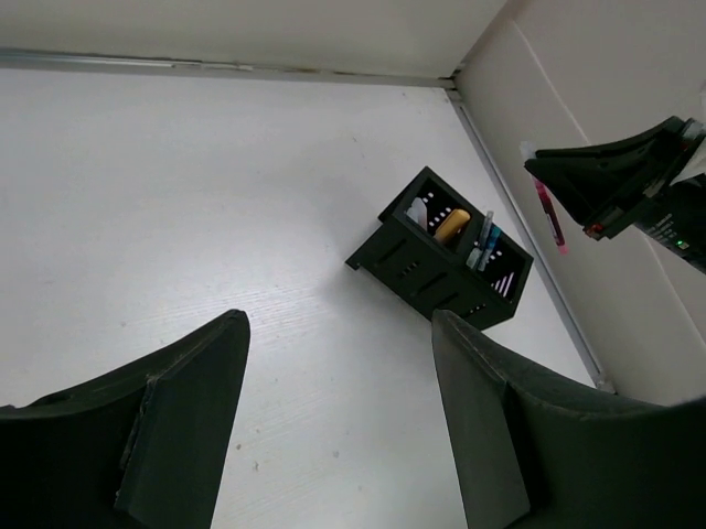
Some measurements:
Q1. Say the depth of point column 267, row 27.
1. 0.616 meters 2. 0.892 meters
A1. 1

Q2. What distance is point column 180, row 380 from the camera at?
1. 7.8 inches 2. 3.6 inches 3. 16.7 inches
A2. 2

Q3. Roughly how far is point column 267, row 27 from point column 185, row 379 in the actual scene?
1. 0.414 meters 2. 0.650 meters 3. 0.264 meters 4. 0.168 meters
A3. 2

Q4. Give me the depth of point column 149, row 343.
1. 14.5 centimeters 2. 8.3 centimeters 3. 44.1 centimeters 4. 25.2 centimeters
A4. 3

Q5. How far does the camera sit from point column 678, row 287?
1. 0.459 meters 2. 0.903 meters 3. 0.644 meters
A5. 3

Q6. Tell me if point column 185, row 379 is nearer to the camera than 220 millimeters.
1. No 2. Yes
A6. 2

